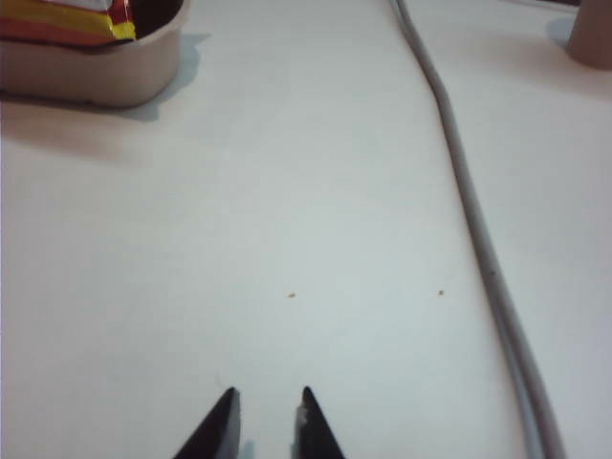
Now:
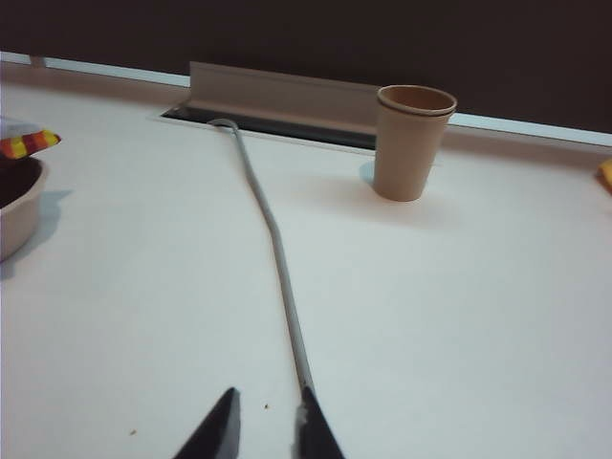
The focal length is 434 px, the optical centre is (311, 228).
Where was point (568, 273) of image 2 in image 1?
out of view
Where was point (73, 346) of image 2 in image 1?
[223, 197]
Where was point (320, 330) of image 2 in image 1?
[506, 216]
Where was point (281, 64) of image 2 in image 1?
out of view
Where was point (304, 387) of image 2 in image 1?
[491, 279]
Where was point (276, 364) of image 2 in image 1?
[451, 248]
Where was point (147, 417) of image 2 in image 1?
[306, 282]
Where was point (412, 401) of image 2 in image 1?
out of view
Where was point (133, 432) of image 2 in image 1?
[291, 295]
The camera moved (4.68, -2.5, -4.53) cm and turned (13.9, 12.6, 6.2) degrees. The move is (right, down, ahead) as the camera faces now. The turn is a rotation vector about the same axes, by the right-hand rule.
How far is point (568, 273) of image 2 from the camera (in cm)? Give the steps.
In image 1: out of view, so can't triangulate
Depth by eye ~ 36.5 cm
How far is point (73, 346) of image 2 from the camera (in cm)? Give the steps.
In image 1: (223, 197)
Lens distortion: small
With the camera's turn undone = (223, 197) rotated by (-13.9, -12.6, -6.2) degrees = (117, 321)
Disparity in x = 117 - 73 = 44 px
Pixels from centre = 117 - 311 = -194 px
Depth = (focal length * move right - pixels from centre * move ahead) / disparity = (434 * 4.68 - (-194) * (-4.53)) / 44 = (2031.12 - 878.82) / 44 = 1152.3 / 44 = 26.2 cm
